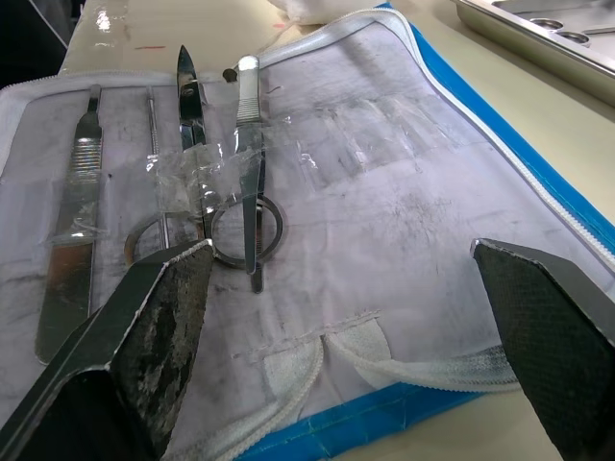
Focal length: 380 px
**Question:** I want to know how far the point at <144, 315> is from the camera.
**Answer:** about 63 millimeters

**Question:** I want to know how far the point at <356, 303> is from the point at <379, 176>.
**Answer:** about 44 millimeters

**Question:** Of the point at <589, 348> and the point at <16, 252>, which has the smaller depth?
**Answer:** the point at <589, 348>

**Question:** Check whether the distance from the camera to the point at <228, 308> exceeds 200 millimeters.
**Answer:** no

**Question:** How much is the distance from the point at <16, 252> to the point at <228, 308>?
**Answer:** about 61 millimeters

